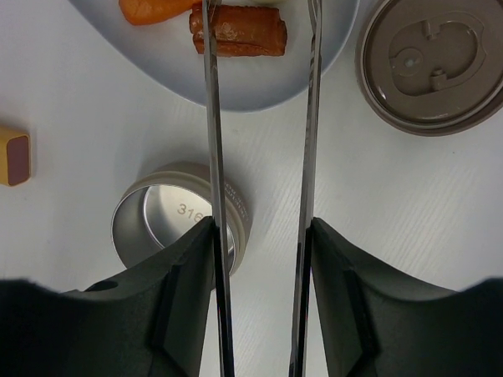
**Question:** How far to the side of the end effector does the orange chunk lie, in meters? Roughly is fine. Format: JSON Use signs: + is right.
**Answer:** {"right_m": -0.08}

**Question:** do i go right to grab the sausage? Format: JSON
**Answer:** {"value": false}

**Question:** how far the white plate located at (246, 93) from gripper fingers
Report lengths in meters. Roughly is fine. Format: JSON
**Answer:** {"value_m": 0.13}

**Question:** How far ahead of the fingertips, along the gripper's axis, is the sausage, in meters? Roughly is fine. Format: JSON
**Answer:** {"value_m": 0.15}

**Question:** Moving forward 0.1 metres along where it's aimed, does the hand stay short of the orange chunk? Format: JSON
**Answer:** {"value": true}

